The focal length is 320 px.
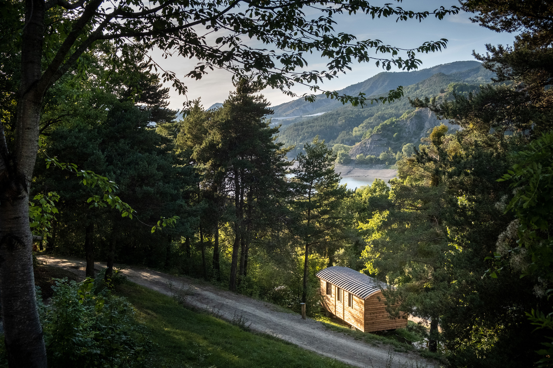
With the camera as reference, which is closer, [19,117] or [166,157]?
[19,117]

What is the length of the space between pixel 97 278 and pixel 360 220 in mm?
32319

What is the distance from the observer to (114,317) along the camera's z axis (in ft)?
14.6

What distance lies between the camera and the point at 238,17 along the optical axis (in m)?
3.74

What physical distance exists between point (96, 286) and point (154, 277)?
15.4 metres

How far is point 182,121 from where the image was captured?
25625 mm

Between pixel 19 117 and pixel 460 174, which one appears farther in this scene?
pixel 460 174

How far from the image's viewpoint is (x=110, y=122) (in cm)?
1319

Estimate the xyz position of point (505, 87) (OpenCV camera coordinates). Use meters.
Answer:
(6.60, -2.80, 9.15)

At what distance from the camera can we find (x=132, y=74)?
4340mm

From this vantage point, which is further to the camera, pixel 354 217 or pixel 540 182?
pixel 354 217

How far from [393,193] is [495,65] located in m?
9.14

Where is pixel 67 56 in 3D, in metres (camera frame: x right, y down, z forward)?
(-2.62, -1.60, 3.97)

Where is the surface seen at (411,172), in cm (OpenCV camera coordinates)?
(913, -79, 2139)

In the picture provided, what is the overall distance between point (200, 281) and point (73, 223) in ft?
37.5

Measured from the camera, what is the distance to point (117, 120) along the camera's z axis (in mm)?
13328

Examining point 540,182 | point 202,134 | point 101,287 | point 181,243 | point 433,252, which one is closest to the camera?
point 540,182

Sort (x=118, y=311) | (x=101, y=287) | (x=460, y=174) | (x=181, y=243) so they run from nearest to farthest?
1. (x=118, y=311)
2. (x=460, y=174)
3. (x=101, y=287)
4. (x=181, y=243)

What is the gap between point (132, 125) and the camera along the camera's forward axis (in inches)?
527

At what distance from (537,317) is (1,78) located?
38.3 ft

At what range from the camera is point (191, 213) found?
51.4 feet

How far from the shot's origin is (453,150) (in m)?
16.7

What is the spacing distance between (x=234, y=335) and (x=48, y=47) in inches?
367
